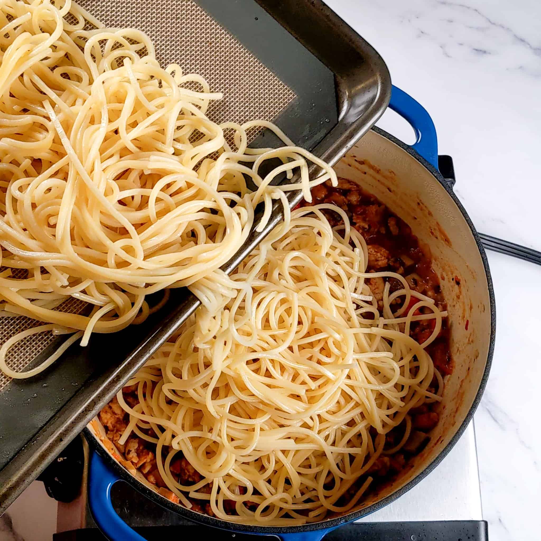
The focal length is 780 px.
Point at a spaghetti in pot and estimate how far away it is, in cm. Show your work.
Position in the image: (287, 379)
Edges: (176, 496), (387, 271)
Size in pixels = √((387 − 176)² + (496 − 271)²) = 308 px
Actual size ≈ 22.1 cm
Depth = focal length × actual size / size in pixels = 780 × 22.1 / 308 = 56.0 cm
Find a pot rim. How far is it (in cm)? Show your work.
Position in the image: (391, 496)
Edges: (206, 525), (489, 269)
Size in pixels = √((489 − 206)² + (525 − 269)²) = 382 px
Actual size ≈ 24.3 cm
Depth = focal length × actual size / size in pixels = 780 × 24.3 / 382 = 49.6 cm
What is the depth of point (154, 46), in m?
0.493
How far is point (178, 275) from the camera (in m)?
0.457
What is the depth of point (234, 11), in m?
0.498
